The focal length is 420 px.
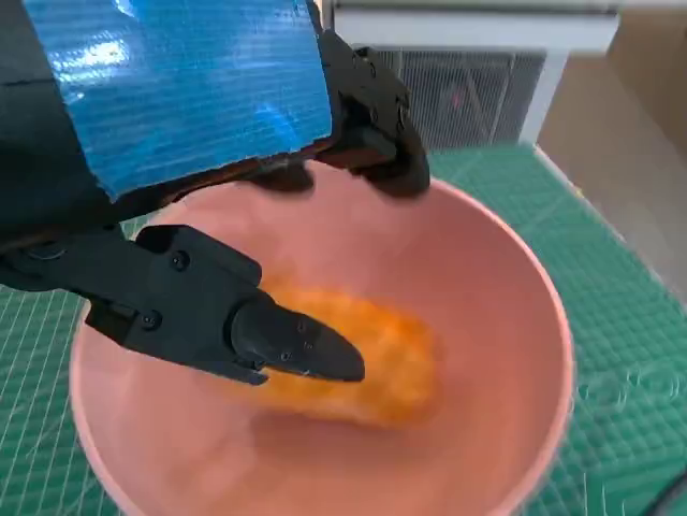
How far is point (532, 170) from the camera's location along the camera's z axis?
1.338ft

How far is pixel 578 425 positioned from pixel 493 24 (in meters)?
0.790

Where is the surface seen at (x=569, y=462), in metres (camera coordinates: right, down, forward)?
(0.121, 0.107, 0.222)

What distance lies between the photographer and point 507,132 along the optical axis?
3.929ft

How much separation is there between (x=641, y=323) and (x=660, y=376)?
0.136ft

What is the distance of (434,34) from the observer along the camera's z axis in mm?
812

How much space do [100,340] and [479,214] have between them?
0.176 meters

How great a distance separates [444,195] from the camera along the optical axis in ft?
0.715

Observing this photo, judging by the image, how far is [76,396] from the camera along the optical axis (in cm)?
14.2

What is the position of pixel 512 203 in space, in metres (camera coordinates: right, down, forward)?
(0.151, -0.050, 0.372)

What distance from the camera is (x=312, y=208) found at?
0.242 m

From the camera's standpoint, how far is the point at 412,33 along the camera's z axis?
813 mm

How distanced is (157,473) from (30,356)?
17.1cm

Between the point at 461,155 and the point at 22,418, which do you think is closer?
the point at 22,418

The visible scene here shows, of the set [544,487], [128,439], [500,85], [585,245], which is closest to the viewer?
[128,439]

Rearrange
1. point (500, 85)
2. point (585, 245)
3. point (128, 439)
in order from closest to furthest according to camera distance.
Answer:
1. point (128, 439)
2. point (585, 245)
3. point (500, 85)

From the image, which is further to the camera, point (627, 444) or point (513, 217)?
point (513, 217)

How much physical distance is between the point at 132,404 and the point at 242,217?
0.350ft

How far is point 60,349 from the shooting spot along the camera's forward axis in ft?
0.864

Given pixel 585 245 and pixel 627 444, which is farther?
pixel 585 245

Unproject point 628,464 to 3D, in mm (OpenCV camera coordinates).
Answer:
(152, 108, 222)

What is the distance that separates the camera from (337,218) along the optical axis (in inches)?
9.66

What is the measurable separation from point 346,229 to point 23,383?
213 millimetres
